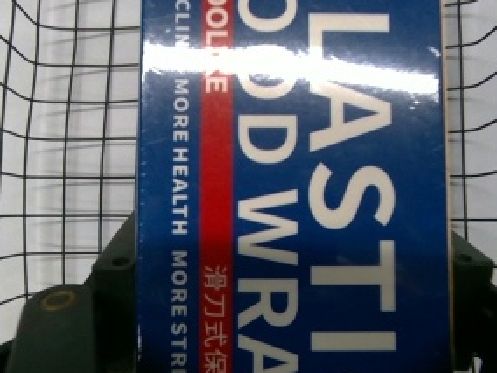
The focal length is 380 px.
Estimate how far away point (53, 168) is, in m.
0.136
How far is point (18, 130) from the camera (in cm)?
13.9
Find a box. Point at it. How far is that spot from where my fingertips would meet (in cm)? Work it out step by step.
Where the fingertips would meet: at (272, 227), depth ≈ 11.2 cm
Box: at (293, 260), depth ≈ 5.6 cm
Ahead = object depth - fingertip depth = 5.6 - 11.2 = -5.6 cm
Right of the fingertips ≈ -0.1 cm
Down from the fingertips ≈ 0.1 cm
Distance = √(ahead² + right² + down²) = √((-5.6)² + (-0.1)² + 0.1²) = 5.6 cm
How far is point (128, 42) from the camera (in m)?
0.133
